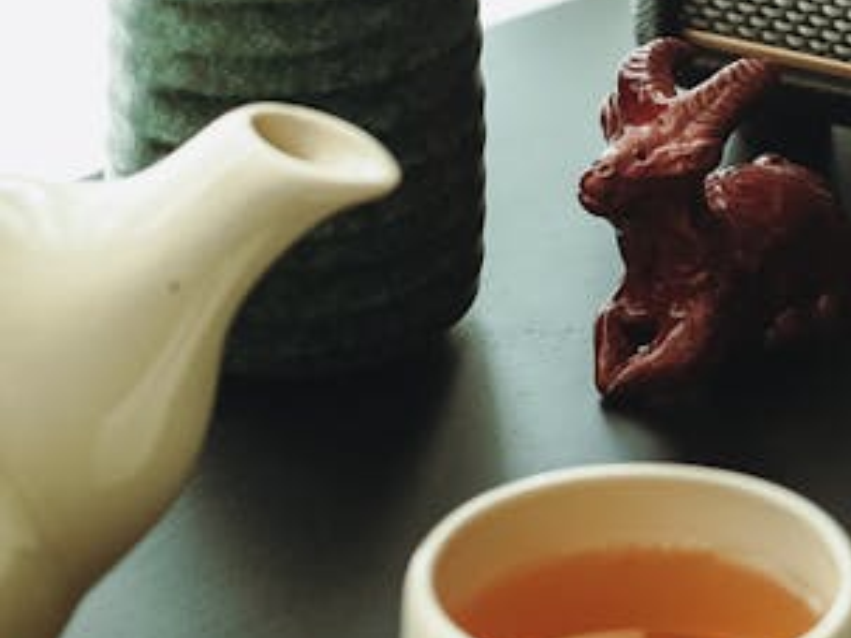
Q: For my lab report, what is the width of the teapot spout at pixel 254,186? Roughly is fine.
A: 0.02 m
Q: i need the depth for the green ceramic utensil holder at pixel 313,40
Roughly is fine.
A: 0.87 m
